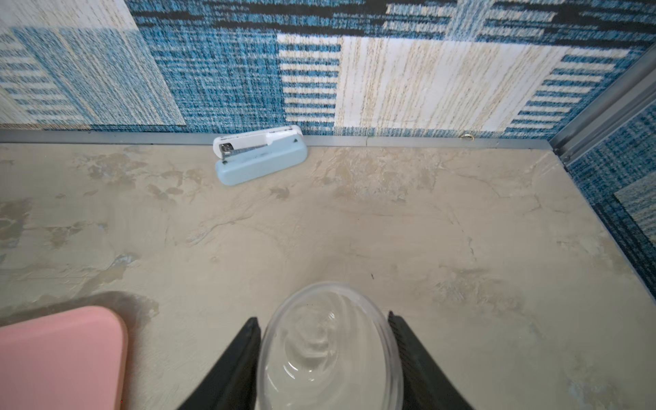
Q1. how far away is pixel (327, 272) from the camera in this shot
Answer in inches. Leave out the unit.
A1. 9.0

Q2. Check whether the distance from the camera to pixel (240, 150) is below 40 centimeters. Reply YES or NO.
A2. YES

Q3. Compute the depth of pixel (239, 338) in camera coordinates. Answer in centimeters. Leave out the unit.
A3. 8.2

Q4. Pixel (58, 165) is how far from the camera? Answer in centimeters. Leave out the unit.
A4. 27.5

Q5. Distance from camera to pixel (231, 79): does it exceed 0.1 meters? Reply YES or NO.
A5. YES

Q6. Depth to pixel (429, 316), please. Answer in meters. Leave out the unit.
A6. 0.211

